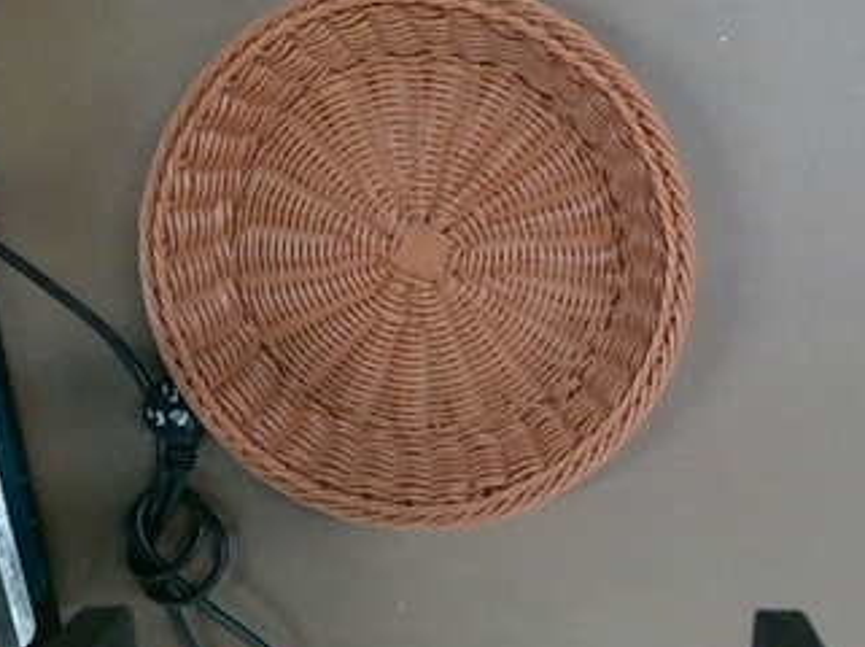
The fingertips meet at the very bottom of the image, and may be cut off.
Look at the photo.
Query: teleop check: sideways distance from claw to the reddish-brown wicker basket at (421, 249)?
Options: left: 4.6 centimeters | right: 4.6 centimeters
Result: left: 4.6 centimeters
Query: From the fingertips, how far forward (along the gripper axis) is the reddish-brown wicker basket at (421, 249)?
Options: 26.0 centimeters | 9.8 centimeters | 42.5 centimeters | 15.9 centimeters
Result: 42.5 centimeters
